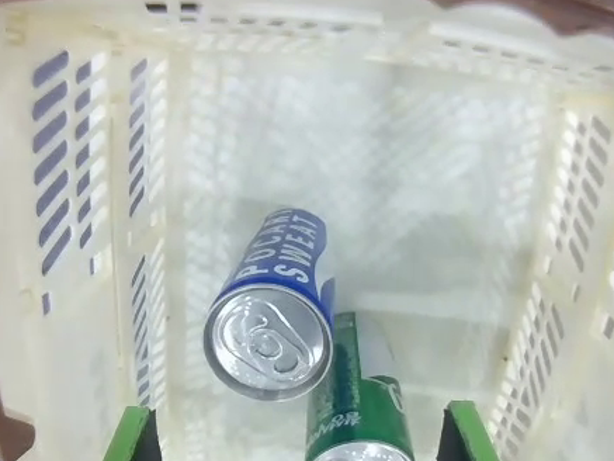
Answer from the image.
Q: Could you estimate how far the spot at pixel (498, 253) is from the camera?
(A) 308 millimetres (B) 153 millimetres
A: A
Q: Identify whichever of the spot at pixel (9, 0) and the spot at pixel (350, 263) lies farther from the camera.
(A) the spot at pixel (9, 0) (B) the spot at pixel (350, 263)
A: B
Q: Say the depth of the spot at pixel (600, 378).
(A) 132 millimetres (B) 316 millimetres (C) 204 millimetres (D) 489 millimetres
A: C
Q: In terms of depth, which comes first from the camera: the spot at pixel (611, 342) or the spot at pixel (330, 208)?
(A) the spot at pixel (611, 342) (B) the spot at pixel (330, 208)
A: A
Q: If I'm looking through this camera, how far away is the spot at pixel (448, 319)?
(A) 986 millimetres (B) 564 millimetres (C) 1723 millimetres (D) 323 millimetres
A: D
